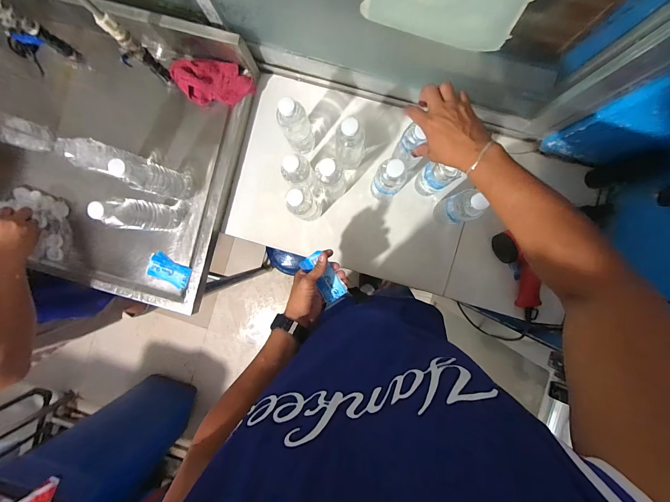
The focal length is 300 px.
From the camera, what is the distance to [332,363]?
0.41 meters

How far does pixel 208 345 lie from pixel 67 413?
742mm

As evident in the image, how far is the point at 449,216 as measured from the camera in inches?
24.05

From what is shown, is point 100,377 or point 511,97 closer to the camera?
point 511,97

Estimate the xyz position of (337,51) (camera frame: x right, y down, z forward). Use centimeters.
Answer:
(0.5, -42.9, 63.6)

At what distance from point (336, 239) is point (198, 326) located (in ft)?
3.74

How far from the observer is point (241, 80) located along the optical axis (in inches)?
26.61

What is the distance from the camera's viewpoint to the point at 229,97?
69.7cm

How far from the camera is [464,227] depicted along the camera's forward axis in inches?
28.27

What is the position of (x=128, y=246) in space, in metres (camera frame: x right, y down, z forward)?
(-0.514, -0.010, 0.740)

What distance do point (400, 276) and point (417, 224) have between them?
0.438ft

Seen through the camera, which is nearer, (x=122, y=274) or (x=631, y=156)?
(x=631, y=156)

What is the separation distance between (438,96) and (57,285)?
36.86 inches

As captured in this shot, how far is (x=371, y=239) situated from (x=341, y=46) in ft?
1.39

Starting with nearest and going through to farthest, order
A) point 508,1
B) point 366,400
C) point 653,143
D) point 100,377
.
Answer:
point 366,400
point 508,1
point 653,143
point 100,377

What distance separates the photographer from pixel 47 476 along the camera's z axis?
869 millimetres

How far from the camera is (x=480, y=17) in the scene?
1.468 ft

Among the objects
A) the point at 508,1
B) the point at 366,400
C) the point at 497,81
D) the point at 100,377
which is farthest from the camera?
the point at 100,377

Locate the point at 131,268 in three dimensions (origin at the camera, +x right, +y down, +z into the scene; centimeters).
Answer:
(-50.1, 4.4, 73.3)

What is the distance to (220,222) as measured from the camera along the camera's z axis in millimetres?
736

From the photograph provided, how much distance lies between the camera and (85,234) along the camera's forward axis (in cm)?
73.8

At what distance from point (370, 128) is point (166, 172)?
479mm

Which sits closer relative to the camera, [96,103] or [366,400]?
[366,400]
